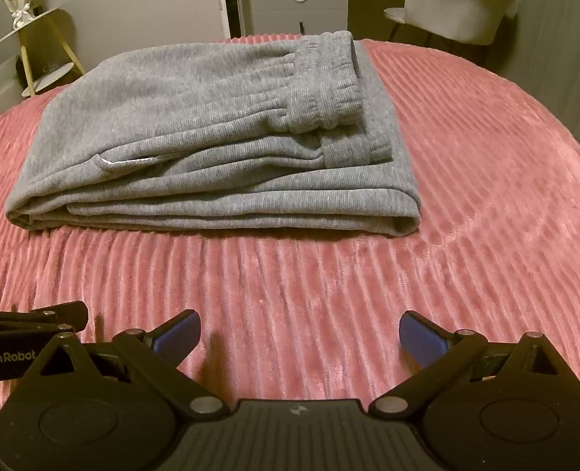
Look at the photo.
How far into the scene is the spot at (256, 5), counting from the camera? Answer: 106.9 cm
How far into the scene is the spot at (479, 351), counting from the camera? Answer: 7.4 cm
How far into the scene is the spot at (561, 322), counting from the camera? Answer: 15.2 cm
How far into the scene is the spot at (536, 215), counting from the camera? Answer: 21.0 cm
How far into the scene is the spot at (231, 58), counting from the camera? Answer: 26.6 cm
How far into the scene is the spot at (185, 79), counting from the camera? Answer: 28.0 cm
Estimate the camera's range to the spot at (228, 206). Answer: 20.0 cm
